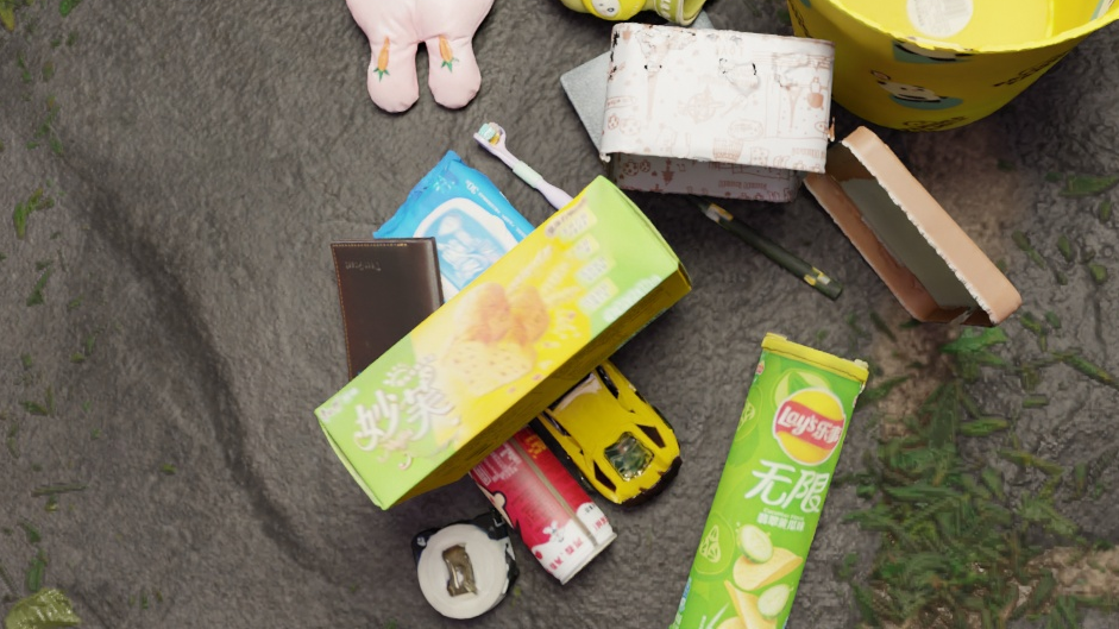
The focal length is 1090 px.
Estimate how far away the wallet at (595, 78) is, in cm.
79.4
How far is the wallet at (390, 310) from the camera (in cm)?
77.7
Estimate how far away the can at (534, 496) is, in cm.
75.1
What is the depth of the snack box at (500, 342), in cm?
65.3
